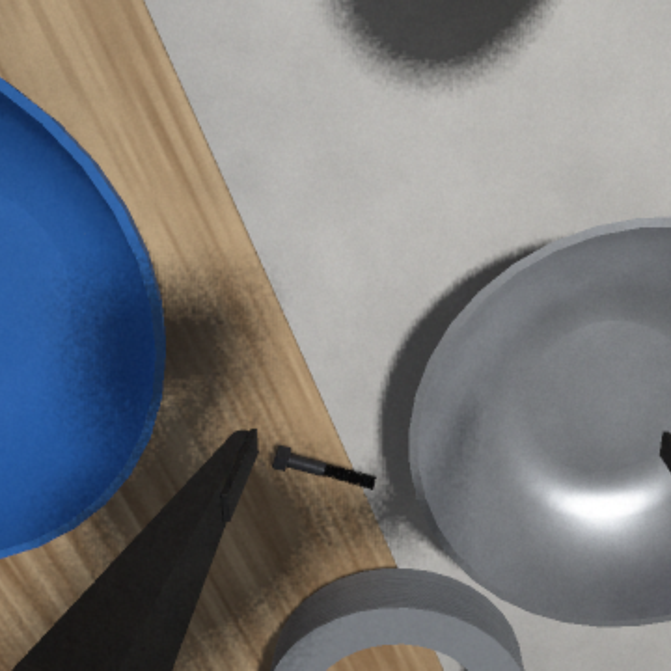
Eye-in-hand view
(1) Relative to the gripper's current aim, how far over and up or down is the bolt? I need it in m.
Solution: Left: 0.046 m and down: 0.072 m
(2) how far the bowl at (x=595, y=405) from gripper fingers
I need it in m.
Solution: About 0.136 m
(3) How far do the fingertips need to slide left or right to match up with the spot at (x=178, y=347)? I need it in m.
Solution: Left: 0.099 m
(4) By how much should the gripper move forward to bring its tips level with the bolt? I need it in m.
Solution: About 0.108 m
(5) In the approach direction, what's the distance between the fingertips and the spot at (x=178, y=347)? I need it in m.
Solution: About 0.118 m
